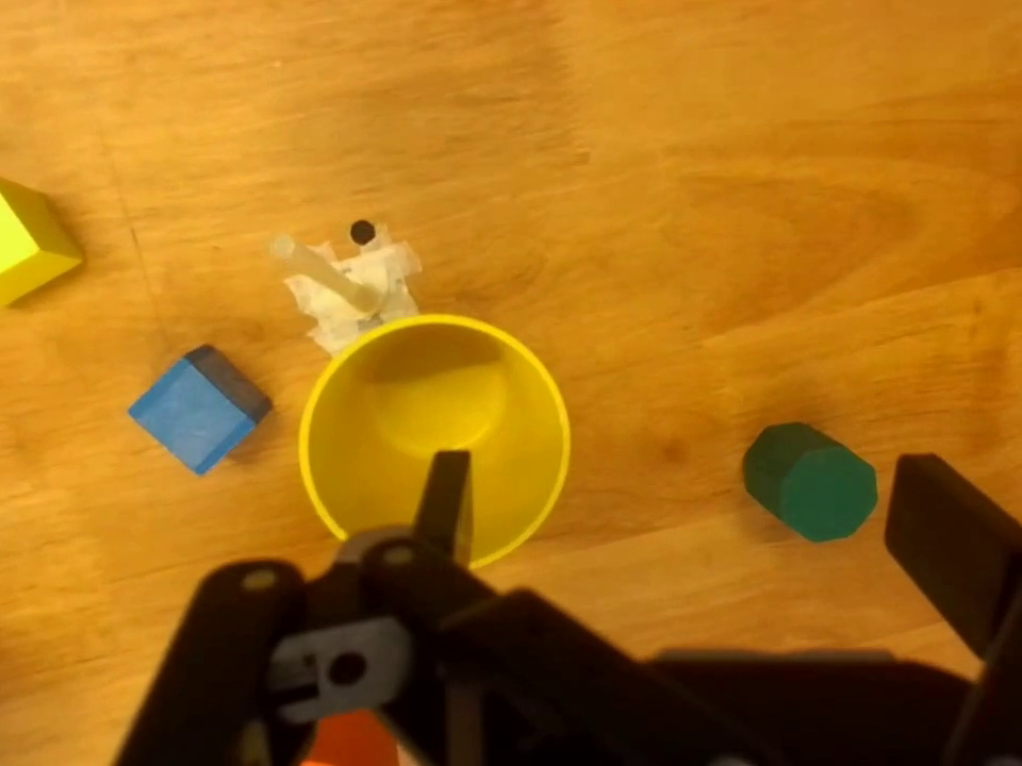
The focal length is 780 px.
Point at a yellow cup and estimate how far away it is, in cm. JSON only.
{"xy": [435, 386], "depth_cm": 30.0}
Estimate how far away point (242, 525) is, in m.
0.309
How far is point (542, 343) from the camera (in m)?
0.308
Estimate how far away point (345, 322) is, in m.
0.299
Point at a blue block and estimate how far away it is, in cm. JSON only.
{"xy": [199, 411], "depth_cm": 27.0}
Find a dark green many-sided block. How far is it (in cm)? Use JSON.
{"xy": [809, 480], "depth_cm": 29.1}
